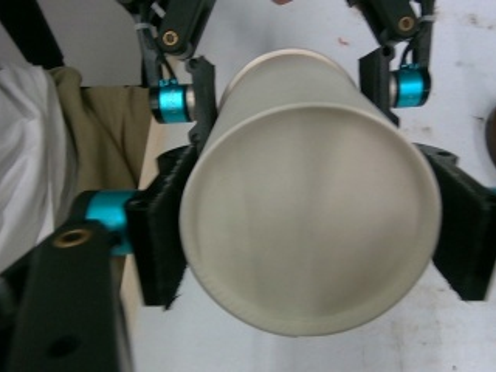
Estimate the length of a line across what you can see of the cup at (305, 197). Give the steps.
Physical span ≈ 5.8 cm
Endpoints: (207, 290), (388, 121)
Apparent span = √((388 − 207)² + (290 − 121)²) = 248 px
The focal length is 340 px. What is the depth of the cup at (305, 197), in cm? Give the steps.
Distance = focal length × physical span / apparent span = 340 × 5.8 / 248 = 8.0 cm
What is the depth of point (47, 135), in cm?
29.9
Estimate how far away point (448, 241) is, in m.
0.08
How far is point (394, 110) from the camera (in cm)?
27.9
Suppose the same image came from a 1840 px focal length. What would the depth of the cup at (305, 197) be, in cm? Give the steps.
Distance = focal length × physical span / apparent span = 1840 × 5.8 / 248 = 43.0 cm
